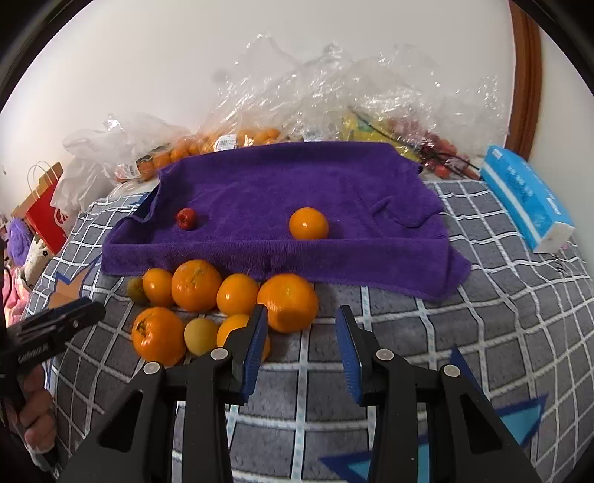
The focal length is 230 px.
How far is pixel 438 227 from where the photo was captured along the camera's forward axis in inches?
6.45

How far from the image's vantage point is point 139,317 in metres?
0.127

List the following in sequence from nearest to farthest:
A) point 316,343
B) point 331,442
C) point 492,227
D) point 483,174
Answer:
point 331,442, point 316,343, point 492,227, point 483,174

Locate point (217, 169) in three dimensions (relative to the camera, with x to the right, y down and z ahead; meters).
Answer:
(-0.127, -0.127, 0.315)

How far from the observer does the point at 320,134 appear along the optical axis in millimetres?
318

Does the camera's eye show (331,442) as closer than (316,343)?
Yes

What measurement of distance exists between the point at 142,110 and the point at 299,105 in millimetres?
406

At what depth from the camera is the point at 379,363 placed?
6.9 centimetres

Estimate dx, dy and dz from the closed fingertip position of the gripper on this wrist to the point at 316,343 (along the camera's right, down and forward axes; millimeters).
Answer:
(8, 23, 13)

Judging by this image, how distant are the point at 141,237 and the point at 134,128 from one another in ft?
0.713

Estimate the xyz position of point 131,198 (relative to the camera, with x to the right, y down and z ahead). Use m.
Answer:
(-0.300, -0.096, 0.312)

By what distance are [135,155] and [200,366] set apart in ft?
1.366

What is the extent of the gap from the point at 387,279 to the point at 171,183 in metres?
0.300

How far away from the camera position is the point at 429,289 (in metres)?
0.153

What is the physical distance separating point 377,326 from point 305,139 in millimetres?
291

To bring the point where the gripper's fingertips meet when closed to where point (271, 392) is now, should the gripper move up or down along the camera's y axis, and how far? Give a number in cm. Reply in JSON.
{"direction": "down", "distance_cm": 4.9}

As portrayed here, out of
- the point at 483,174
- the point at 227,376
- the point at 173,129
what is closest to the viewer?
the point at 227,376

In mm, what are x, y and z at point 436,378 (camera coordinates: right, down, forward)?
(47, 44, 62)

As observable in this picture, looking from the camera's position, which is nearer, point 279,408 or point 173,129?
point 279,408

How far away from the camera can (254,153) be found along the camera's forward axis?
308mm

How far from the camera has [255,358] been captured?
0.080 meters

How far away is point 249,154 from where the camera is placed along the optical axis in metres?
0.310

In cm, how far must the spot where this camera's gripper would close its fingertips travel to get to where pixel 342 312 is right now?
3.3

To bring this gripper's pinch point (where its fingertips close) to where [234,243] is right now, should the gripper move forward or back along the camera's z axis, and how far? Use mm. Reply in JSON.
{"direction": "forward", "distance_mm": 37}

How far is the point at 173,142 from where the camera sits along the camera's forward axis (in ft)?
1.247

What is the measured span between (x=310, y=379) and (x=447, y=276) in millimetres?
133
